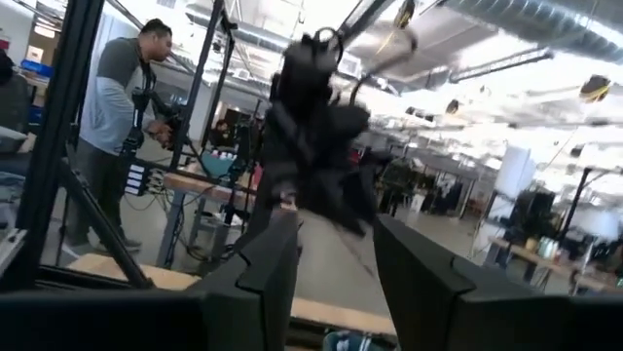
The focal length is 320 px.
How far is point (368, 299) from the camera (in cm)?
291.4
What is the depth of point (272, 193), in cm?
32.7
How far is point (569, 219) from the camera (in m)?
3.10
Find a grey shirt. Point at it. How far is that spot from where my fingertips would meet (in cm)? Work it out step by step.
Where the fingertips would meet: at (340, 226), depth ≈ 10.9 cm
Grey shirt: at (115, 74), depth ≈ 193.4 cm
Forward = object depth − fingertip depth = 193.4 − 10.9 = 182.5 cm
Right of the fingertips ≈ -121.1 cm
Down from the fingertips ≈ -62.4 cm
Distance = √(forward² + right² + down²) = √(182.5² + (-121.1)² + (-62.4)²) = 227.7 cm
